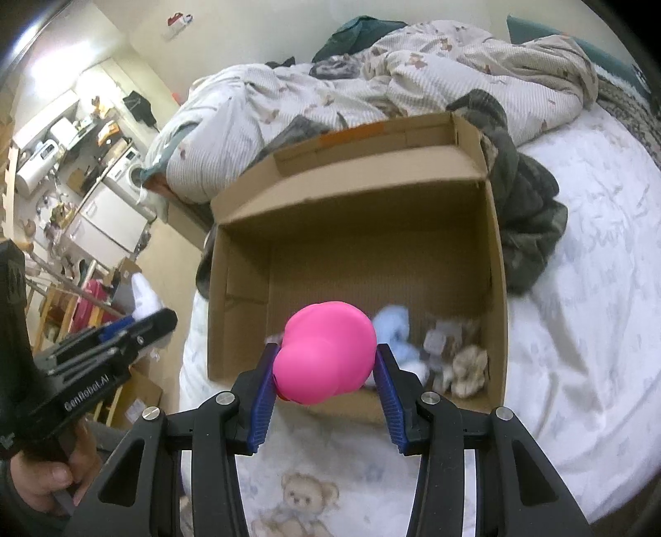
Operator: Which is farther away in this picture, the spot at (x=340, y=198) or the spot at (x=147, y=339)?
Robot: My answer is the spot at (x=340, y=198).
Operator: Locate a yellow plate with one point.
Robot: This image doesn't seem to have a yellow plate in it.
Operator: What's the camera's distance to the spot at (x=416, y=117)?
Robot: 10.9 inches or so.
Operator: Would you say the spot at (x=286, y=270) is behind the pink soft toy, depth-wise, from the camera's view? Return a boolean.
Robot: True
